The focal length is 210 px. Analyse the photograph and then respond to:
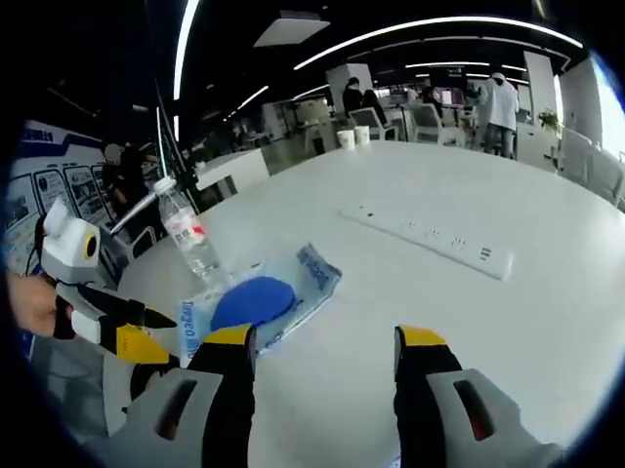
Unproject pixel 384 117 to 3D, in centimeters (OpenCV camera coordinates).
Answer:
(85.8, -167.4, 241.4)

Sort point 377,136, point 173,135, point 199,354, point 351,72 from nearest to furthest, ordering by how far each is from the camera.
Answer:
point 199,354 → point 173,135 → point 377,136 → point 351,72

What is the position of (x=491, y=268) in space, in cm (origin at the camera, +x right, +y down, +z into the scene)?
(20.5, 3.7, 18.6)

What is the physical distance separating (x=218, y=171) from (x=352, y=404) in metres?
2.028

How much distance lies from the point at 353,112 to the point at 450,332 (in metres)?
2.854

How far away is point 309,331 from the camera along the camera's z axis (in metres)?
0.192

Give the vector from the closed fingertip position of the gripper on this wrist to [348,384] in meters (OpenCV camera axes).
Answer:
(0.010, 0.067, 0.011)

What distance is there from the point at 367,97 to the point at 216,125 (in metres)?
3.342

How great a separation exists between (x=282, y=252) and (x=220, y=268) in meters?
0.118

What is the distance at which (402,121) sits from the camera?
2.770 m

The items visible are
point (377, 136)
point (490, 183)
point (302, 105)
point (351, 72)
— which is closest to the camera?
point (490, 183)

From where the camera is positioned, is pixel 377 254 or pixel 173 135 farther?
pixel 173 135

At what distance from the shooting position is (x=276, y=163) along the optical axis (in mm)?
4208

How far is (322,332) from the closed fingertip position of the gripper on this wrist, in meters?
0.073

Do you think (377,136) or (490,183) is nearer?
(490,183)

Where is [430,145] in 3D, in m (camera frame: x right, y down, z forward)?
(0.422, -0.362, 0.670)

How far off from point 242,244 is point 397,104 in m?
3.387

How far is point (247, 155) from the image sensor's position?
70.74 inches

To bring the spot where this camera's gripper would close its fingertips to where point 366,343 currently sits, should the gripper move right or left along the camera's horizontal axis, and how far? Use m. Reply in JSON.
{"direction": "right", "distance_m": 0.029}

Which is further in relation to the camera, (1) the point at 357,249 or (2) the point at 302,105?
(2) the point at 302,105

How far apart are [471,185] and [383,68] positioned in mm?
3406

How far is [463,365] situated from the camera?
0.119m

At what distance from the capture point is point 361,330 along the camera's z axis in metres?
0.182

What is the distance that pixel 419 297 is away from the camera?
0.632 ft

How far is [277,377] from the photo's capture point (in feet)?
0.509

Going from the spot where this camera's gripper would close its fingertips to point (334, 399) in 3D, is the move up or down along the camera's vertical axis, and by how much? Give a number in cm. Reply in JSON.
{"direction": "down", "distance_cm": 7.6}

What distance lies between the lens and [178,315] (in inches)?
8.08
